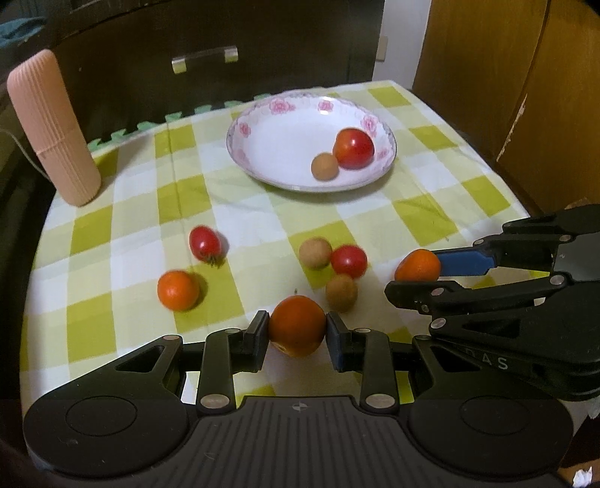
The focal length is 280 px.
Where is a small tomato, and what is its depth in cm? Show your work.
Location: (204, 242)
Edge pixels: (191, 251), (219, 238)
Apparent span = √((219 − 191)² + (251 − 238)²) = 31 px
Actual span ≈ 2.5 cm
Depth = focal length × actual span ÷ apparent span = 280 × 2.5 ÷ 31 = 22.6 cm
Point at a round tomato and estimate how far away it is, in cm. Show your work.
Location: (349, 261)
Edge pixels: (331, 255), (367, 266)
Apparent span = √((367 − 331)² + (266 − 255)²) = 38 px
Actual span ≈ 3.0 cm
Depth = focal length × actual span ÷ apparent span = 280 × 3.0 ÷ 38 = 22.1 cm
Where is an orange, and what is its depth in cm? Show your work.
Location: (297, 325)
Edge pixels: (294, 357), (300, 295)
Apparent span = √((300 − 294)² + (357 − 295)²) = 62 px
Actual span ≈ 3.3 cm
Depth = focal length × actual span ÷ apparent span = 280 × 3.3 ÷ 62 = 14.9 cm
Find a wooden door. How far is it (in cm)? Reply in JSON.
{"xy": [488, 75], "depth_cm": 53.8}
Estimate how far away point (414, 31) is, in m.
0.68
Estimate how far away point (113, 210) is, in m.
0.26
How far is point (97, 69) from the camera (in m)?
0.25
